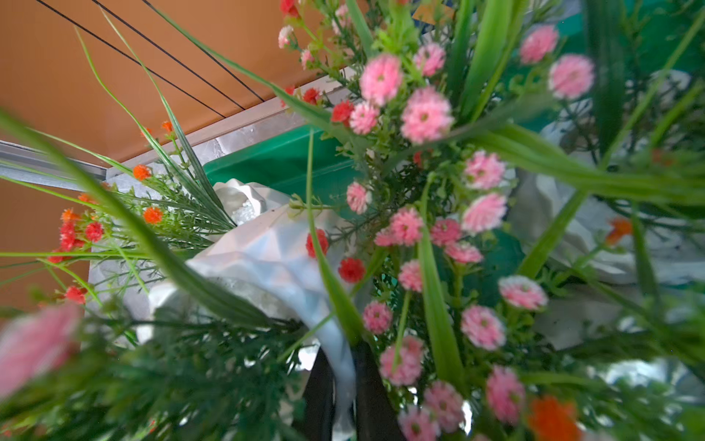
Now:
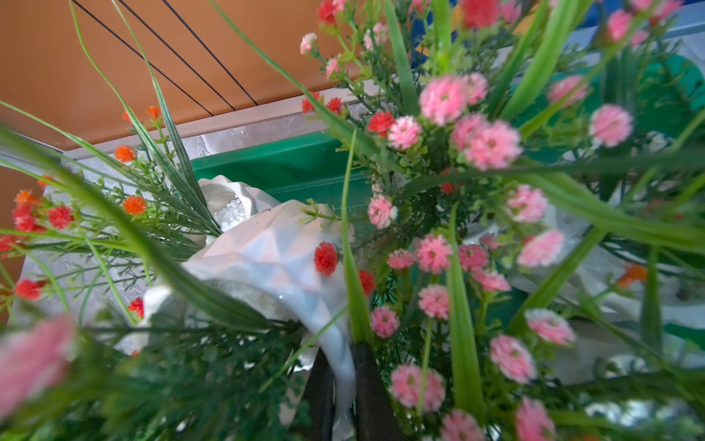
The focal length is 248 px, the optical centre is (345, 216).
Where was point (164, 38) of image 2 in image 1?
[171, 52]
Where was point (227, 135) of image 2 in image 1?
[239, 135]
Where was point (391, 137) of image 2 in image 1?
[352, 124]
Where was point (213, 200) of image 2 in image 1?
[230, 200]
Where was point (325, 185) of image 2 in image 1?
[331, 172]
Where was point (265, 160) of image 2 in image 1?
[271, 155]
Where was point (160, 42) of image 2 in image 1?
[168, 57]
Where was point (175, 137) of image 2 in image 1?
[187, 148]
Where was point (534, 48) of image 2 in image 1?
[483, 15]
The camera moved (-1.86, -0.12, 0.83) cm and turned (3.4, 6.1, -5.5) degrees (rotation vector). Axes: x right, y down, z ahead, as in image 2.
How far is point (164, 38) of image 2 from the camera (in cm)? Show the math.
In image 1: (171, 52)
Lens distortion: small, but non-square pixels can throw off triangulation
Estimated depth ~ 24.8 cm
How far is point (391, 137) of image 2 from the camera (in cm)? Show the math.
In image 1: (352, 124)
Lens distortion: small
Without the rotation = (352, 124) rotated by (-3.4, -6.1, 5.5) degrees = (334, 140)
Parallax in x = 334 - 391 = -57 px
Pixels from centre = 334 - 345 = -11 px
Depth = (focal length * move right - pixels from centre * move ahead) / parallax = (248 * (-1.86) - (-11) * 0.83) / (-57) = (-461.28 - (-9.13)) / (-57) = -452.15 / (-57) = 7.9 cm
